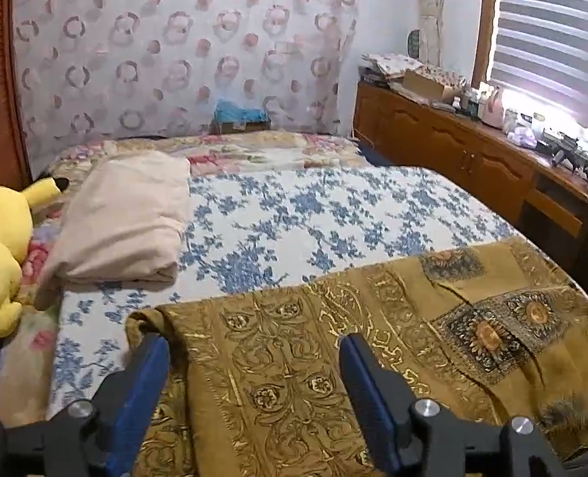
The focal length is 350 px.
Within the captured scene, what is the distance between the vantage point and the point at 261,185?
1.761ft

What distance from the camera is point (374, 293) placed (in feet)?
1.07

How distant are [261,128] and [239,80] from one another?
374 millimetres

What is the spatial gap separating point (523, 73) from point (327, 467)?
224.0 cm

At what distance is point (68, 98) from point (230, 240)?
199.5 cm

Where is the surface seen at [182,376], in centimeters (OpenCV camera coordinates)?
(-7.9, 10.0, 22.5)

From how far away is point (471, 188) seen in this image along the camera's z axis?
1583mm

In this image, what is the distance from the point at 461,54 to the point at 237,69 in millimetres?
1500

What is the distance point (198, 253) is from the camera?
37.3 cm

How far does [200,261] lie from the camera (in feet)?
1.18

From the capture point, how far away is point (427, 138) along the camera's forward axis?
6.025 ft

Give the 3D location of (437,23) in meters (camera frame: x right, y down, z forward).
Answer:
(1.028, -1.473, 1.892)

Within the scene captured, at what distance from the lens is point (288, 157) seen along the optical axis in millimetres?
1418

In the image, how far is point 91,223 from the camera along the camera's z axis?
0.33 meters

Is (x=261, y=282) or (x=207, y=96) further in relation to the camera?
(x=207, y=96)

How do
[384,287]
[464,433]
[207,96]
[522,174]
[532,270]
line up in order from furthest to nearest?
[207,96] > [522,174] > [532,270] > [384,287] > [464,433]

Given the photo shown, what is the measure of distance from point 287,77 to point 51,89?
153.5 cm

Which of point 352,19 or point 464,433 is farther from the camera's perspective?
point 352,19

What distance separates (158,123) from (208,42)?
610 mm

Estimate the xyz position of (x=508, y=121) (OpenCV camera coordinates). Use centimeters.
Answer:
(118.7, -63.6, 153.9)

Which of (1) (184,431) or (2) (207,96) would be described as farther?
(2) (207,96)

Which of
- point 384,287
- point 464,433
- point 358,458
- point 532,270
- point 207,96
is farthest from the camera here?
point 207,96

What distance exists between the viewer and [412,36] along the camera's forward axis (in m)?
2.18
